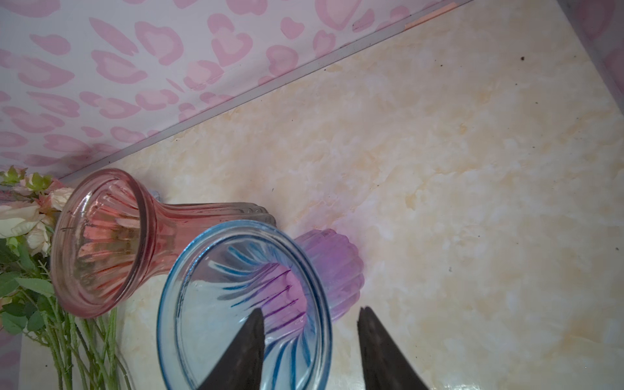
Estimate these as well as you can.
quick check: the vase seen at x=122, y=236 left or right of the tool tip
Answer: Left.
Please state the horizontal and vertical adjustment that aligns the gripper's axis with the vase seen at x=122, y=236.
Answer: Left by 16.2cm, down by 2.8cm.
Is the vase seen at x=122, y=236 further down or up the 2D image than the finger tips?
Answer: Up.
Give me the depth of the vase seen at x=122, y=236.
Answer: 19.0cm.
